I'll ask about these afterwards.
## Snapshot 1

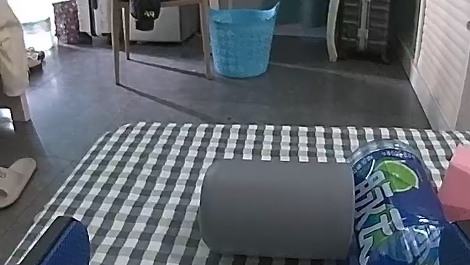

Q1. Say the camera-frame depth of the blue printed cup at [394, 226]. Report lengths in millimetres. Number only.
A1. 245

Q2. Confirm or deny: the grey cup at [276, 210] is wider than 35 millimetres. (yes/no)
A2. yes

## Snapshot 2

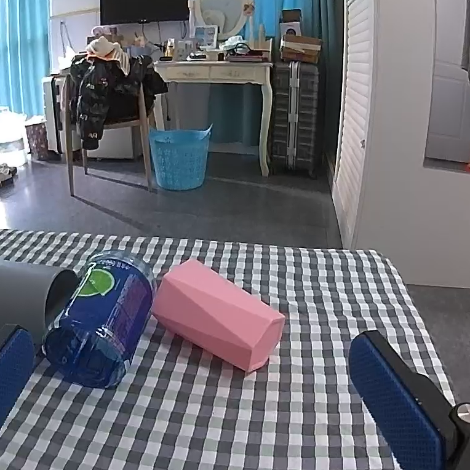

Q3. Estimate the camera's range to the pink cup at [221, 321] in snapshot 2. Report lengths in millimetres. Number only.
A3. 279

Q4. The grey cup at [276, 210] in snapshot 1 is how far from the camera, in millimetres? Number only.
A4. 272

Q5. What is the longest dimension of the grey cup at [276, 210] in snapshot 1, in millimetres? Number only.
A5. 101

